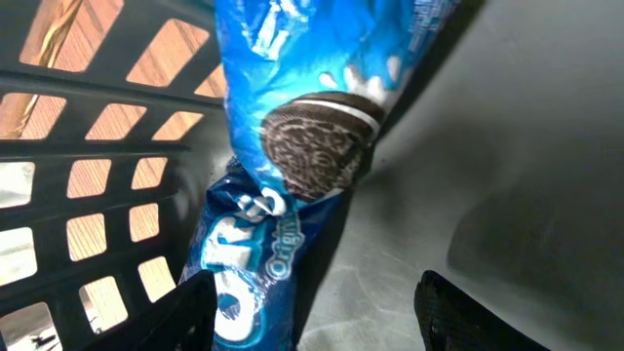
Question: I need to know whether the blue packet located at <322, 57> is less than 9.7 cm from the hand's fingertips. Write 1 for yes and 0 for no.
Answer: 1

